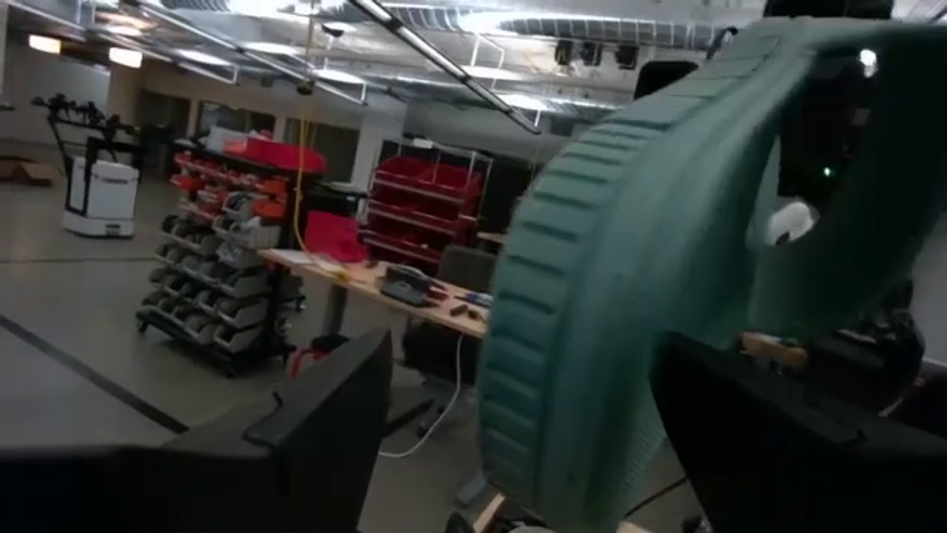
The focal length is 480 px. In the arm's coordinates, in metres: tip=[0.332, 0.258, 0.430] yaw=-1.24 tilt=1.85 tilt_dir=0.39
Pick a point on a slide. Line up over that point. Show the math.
Slide: at (637, 282)
Spot straight below the gripper: (497, 454)
Offset right in the image ≈ 0.016 m
Offset up in the image ≈ -0.016 m (as if seen from straight overhead; perspective puts the point's pixel above the landing spot)
Image right, in the arm's axes = (cos(yaw), sin(yaw)) = (cos(-1.24), sin(-1.24)) = (0.325, -0.946)
Image up, in the arm's axes = (-sin(yaw), cos(yaw)) = (0.946, 0.325)
Move = offset right × image right + offset up × image up = 0.016 × (0.325, -0.946) + (-0.016) × (0.946, 0.325) = (-0.010, -0.020) m
New position = tip + move = (0.332, 0.258) + (-0.010, -0.020) = (0.322, 0.238) m
Distance to move = √((-0.010)² + (-0.020)²) = 0.022 m
Lined up before moving (within 0.02 m)? 0.022 ≥ 0.02, so no
